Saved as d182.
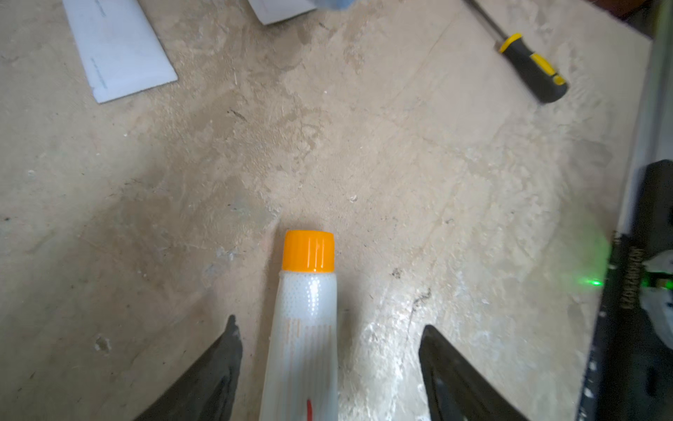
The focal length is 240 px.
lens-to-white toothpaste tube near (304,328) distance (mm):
109
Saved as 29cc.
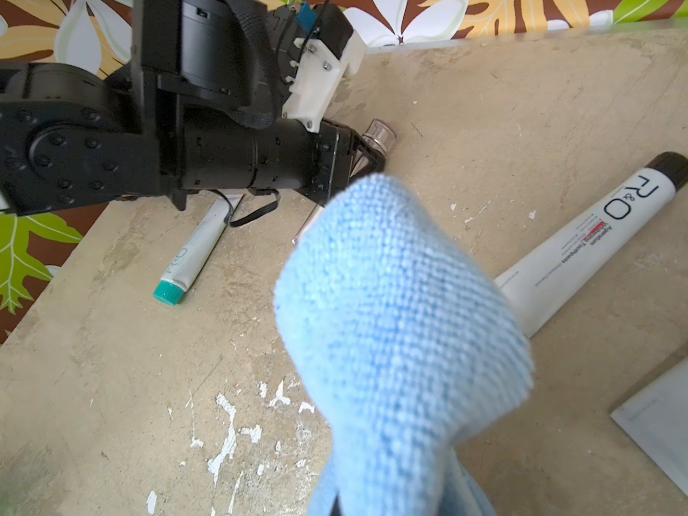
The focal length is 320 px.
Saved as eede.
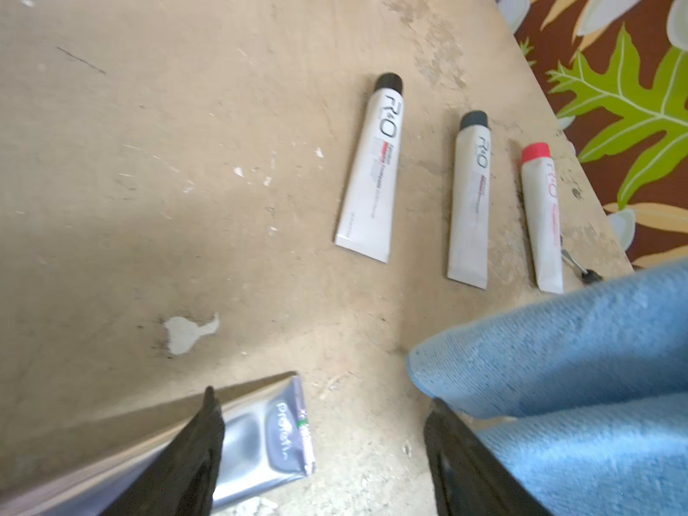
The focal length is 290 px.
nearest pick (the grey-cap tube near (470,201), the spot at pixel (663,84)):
grey-cap tube near (470,201)
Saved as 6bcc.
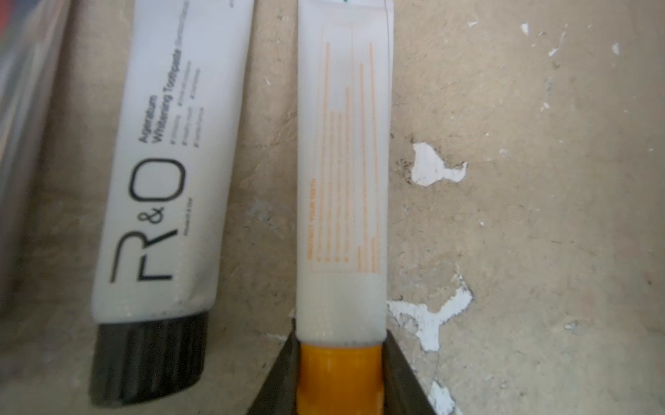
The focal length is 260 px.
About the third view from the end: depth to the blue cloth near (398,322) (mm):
55
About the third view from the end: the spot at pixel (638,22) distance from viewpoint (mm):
332
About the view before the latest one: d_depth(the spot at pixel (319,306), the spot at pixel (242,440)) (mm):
42
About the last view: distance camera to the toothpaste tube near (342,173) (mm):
91
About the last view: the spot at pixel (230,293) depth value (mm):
104
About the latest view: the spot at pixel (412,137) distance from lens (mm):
127
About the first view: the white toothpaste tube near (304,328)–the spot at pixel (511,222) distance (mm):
157
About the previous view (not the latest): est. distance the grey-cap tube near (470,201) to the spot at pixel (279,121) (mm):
190
